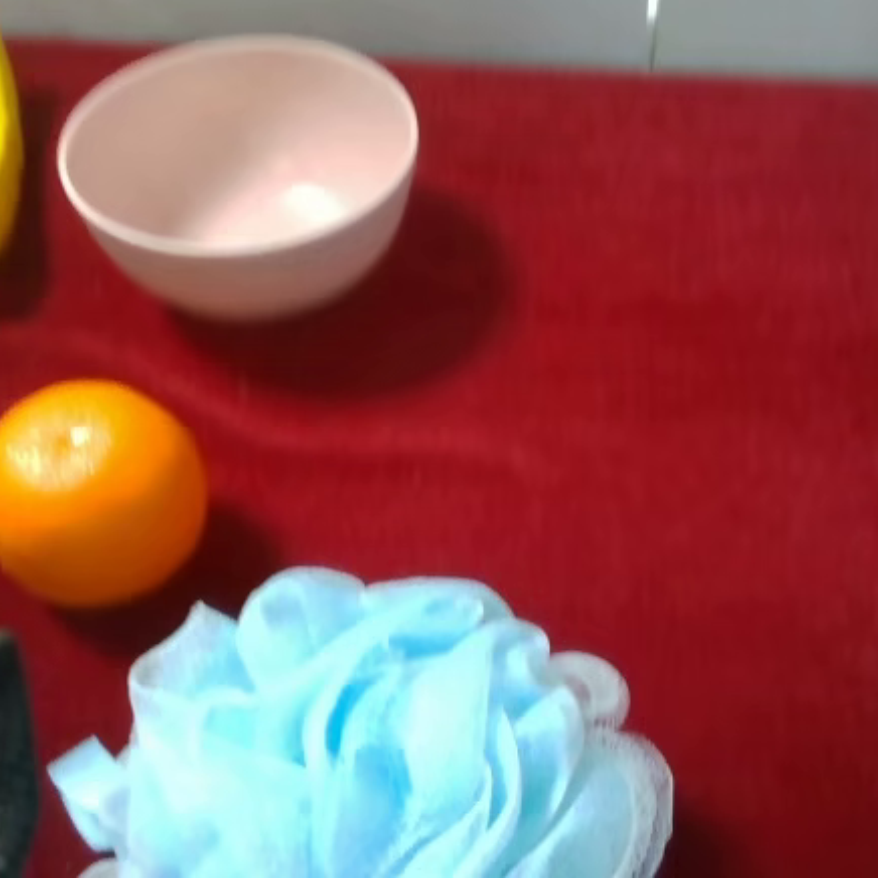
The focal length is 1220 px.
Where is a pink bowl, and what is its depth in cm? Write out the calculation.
Location: (242, 262)
Opposite edges: (59, 178), (411, 178)
Span in pixels = 411 − 59 = 352 px
Physical span ≈ 14.1 cm
Depth = focal length × physical span ÷ span in pixels = 1220 × 14.1 ÷ 352 = 48.9 cm
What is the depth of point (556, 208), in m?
0.589
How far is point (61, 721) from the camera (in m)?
0.413
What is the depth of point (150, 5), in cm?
72.2
